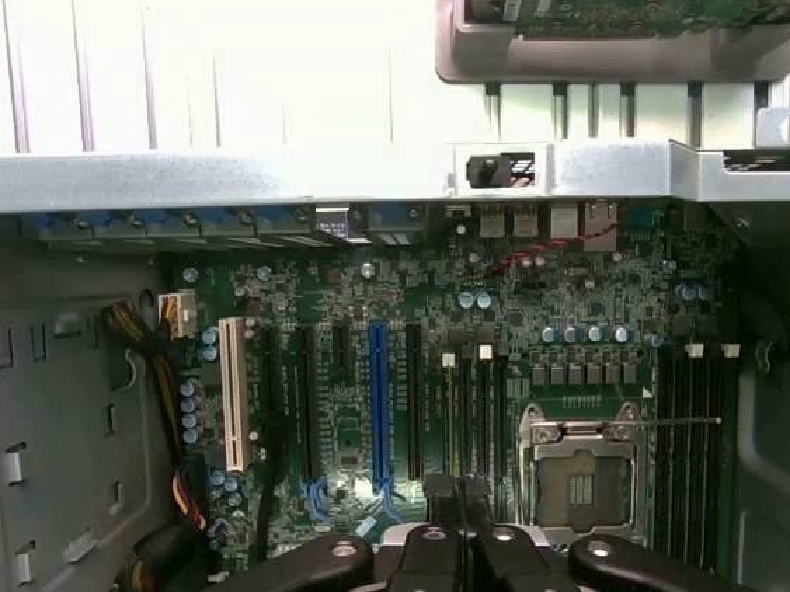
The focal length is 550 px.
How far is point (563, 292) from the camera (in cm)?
31.6
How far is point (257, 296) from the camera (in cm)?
31.6
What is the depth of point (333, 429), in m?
0.32
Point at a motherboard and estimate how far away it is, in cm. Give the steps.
Location: (538, 350)
Endpoints: (180, 390), (724, 384)
Span in pixels = √((724 - 180)² + (390 - 384)²) = 544 px
Actual span ≈ 31.3 cm
Depth = focal length · actual span / span in pixels = 550 · 31.3 / 544 = 31.6 cm
